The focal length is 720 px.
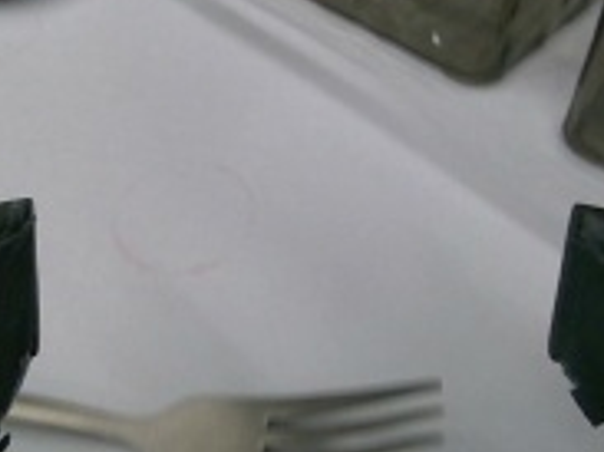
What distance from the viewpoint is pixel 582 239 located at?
0.097 metres

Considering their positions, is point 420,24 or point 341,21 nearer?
point 420,24

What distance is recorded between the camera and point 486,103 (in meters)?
0.219

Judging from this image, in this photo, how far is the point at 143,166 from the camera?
0.206 meters

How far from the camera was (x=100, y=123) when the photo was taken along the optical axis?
218mm

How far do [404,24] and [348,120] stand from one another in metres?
0.038

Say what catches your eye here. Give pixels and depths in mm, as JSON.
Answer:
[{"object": "fork", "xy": [252, 443], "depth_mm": 154}]

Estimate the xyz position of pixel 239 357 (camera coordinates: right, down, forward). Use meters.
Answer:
(-0.015, 0.030, 0.167)

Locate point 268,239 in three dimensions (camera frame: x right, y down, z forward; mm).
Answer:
(-9, 3, 189)

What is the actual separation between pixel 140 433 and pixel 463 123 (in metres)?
0.126

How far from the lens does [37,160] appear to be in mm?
209

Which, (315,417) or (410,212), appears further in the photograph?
(410,212)

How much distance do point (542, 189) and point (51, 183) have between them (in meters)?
0.137

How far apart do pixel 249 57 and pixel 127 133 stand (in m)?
0.050

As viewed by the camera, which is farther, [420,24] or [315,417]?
[420,24]

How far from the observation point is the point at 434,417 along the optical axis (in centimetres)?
15.8

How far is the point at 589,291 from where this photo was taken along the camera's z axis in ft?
0.315

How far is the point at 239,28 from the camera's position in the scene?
247 millimetres
